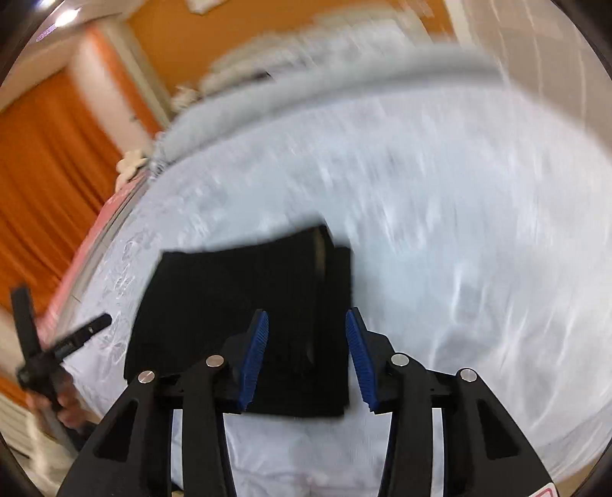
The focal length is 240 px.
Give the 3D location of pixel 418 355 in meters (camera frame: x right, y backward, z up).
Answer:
(0.092, -0.170, -0.082)

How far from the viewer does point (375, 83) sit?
0.665 m

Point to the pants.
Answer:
[237,313]

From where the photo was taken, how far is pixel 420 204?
27.3 centimetres

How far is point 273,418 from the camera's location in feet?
0.571

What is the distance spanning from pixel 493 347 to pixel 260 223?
348 millimetres

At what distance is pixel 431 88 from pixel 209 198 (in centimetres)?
76.3

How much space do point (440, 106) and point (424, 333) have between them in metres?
0.575

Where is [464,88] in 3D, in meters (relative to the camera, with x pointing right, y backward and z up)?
(0.515, -0.497, 0.554)

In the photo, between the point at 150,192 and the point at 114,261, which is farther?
the point at 150,192

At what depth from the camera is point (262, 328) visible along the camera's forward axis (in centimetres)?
10.8

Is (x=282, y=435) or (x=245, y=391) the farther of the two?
(x=282, y=435)

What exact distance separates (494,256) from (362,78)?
805 millimetres

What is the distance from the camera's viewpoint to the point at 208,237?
411 mm

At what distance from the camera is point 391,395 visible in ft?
0.209

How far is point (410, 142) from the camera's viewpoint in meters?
0.373

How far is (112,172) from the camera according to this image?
1759 mm

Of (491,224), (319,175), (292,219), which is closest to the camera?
(491,224)
